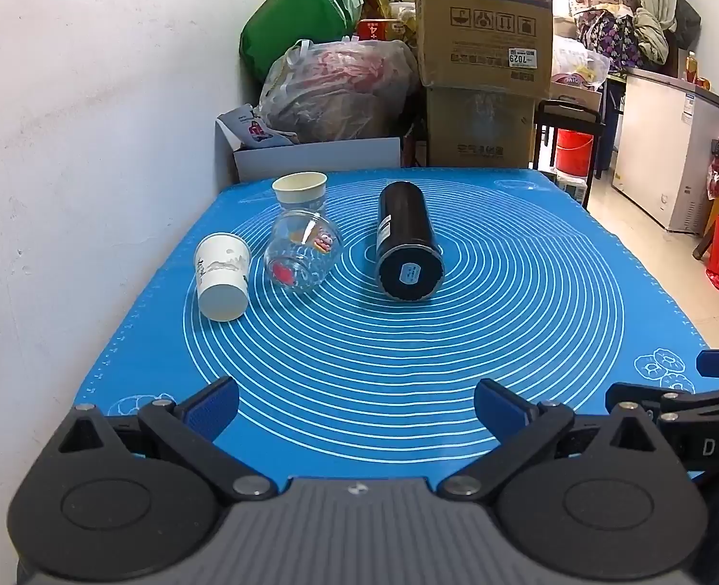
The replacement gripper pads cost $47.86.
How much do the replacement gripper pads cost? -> The replacement gripper pads cost $47.86.
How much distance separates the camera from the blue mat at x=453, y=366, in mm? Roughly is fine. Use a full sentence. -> The blue mat at x=453, y=366 sits 291 millimeters from the camera.
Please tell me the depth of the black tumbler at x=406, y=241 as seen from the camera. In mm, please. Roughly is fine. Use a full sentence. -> The scene depth at the black tumbler at x=406, y=241 is 335 millimeters.
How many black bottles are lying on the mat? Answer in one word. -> One
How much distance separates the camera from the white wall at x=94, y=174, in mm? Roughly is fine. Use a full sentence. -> Seen from the camera, the white wall at x=94, y=174 lies at a depth of 333 millimeters.
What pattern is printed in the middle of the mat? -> White concentric circles
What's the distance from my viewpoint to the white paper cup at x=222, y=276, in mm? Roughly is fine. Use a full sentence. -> The white paper cup at x=222, y=276 has a depth from the camera of 336 millimeters.
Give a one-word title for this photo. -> Tabletop
